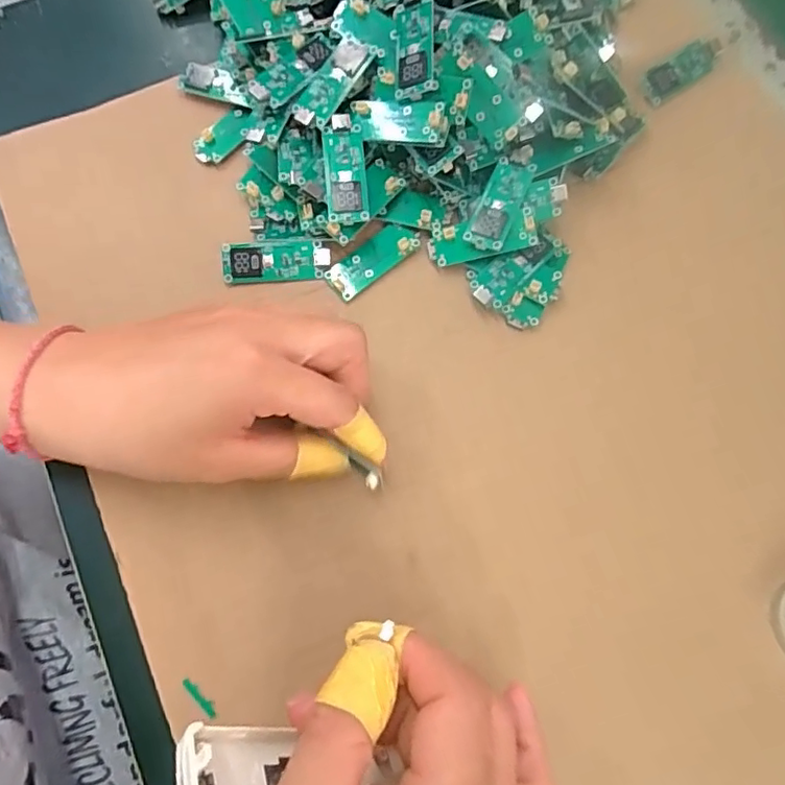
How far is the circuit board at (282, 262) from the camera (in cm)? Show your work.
Opposite edges: (221, 265), (331, 258)
Physical span ≈ 5.4 cm
Span in pixels = √((331 - 221)² + (265 - 258)²) = 110 px
Focal length ≈ 580 px
Distance from the camera = focal length × physical span / span in pixels = 580 × 5.4 / 110 = 28.5 cm
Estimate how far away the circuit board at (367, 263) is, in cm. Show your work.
Opposite edges: (333, 290), (412, 229)
Physical span ≈ 4.9 cm
Span in pixels = √((412 - 333)² + (290 - 229)²) = 100 px
Distance from the camera = focal length × physical span / span in pixels = 580 × 4.9 / 100 = 28.4 cm
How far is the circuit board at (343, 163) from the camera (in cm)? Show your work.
Opposite edges: (340, 114), (349, 225)
Physical span ≈ 5.2 cm
Span in pixels = √((349 - 340)² + (225 - 114)²) = 111 px
Distance from the camera = focal length × physical span / span in pixels = 580 × 5.2 / 111 = 27.2 cm
